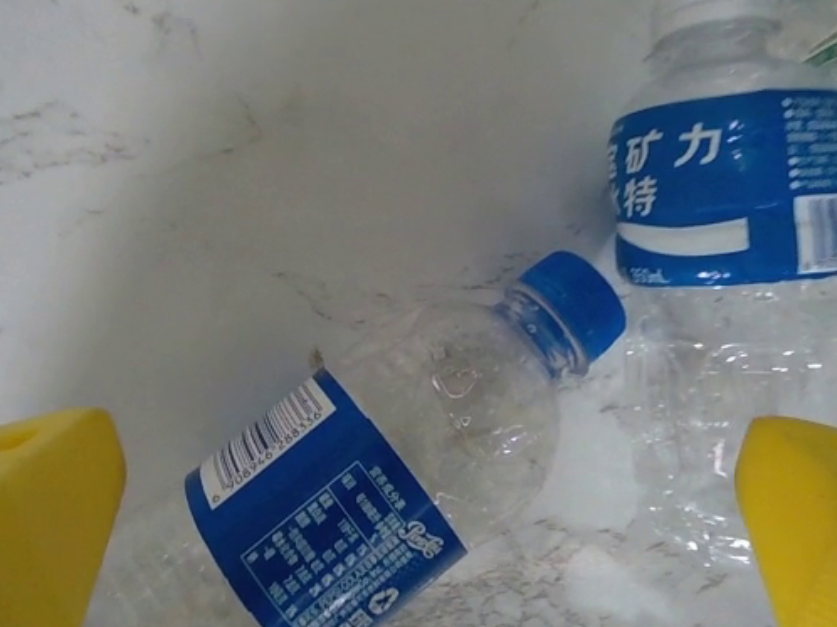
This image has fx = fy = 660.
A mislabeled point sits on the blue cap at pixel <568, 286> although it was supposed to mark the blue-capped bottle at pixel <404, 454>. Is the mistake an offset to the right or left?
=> right
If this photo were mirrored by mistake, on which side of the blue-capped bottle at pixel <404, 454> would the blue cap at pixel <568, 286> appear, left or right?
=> left
